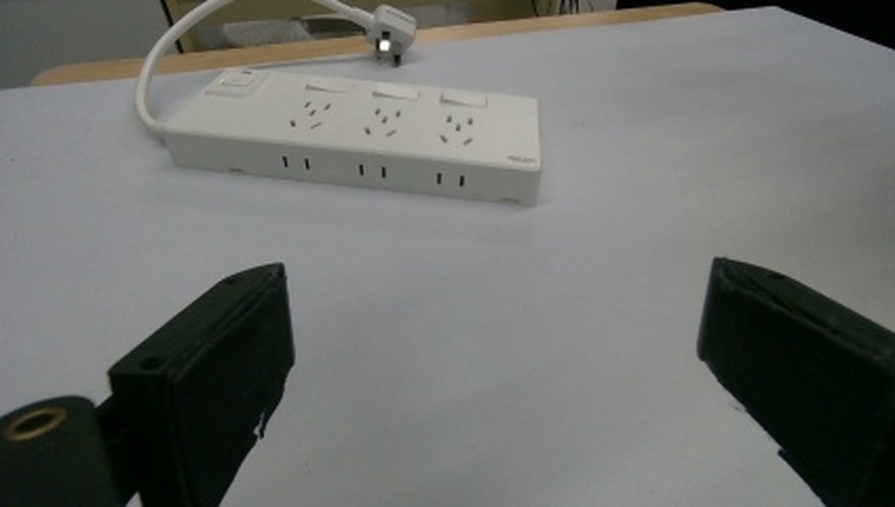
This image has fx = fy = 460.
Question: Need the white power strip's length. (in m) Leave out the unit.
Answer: 0.211

